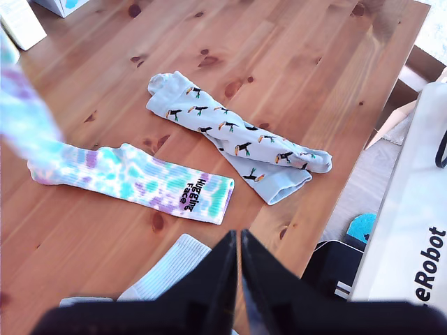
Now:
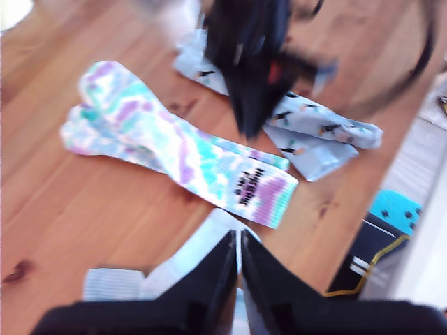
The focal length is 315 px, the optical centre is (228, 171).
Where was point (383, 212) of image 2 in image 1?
[365, 235]
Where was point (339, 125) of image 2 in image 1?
[292, 153]
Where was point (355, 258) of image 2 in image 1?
[339, 283]
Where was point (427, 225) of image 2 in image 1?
[377, 240]
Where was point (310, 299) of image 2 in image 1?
on the gripper
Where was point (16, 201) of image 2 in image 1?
out of view
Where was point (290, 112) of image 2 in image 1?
[250, 143]
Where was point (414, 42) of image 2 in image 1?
[363, 76]
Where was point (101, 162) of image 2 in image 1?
[79, 195]
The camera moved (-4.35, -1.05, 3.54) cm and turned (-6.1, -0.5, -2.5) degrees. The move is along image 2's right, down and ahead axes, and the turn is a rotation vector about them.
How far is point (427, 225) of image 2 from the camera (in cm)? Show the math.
Match in image 1: (377, 240)
Lens distortion: small
Without the rotation = (377, 240) rotated by (6.1, 0.5, 2.5) degrees = (375, 212)
Shift in x = 375 − 427 = -52 px
Pixels from centre = 375 − 228 = 147 px
Depth = (focal length × move right − pixels from centre × move ahead) ÷ shift = (315 × (-4.35) − 147 × 3.54) ÷ (-52) = (-1370.25 − 520.38) ÷ (-52) = -1890.63 ÷ (-52) = 36.4 cm
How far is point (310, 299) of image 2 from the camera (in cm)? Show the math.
Match in image 1: it moves with the camera, so can't triangulate
Depth ≈ 7.9 cm
